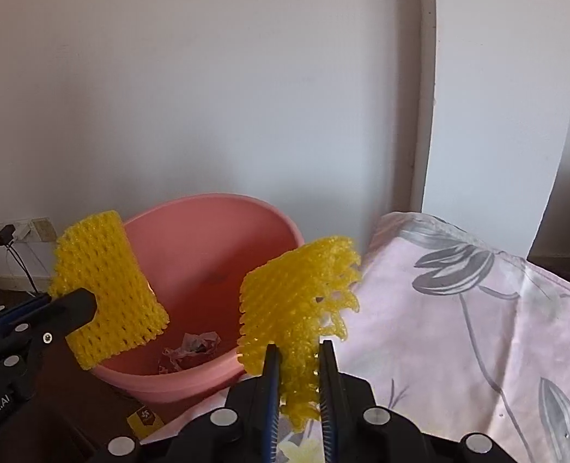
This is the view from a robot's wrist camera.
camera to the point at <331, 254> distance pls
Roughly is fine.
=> 109 mm
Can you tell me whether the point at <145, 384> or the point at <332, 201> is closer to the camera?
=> The point at <145, 384>
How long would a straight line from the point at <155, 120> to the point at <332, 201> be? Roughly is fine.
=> 417 mm
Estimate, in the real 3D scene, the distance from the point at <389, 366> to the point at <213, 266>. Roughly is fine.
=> 251 mm
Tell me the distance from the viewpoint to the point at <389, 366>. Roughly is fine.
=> 212 mm
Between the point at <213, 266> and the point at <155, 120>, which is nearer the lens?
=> The point at <213, 266>
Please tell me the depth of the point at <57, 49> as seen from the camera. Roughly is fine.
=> 534 mm
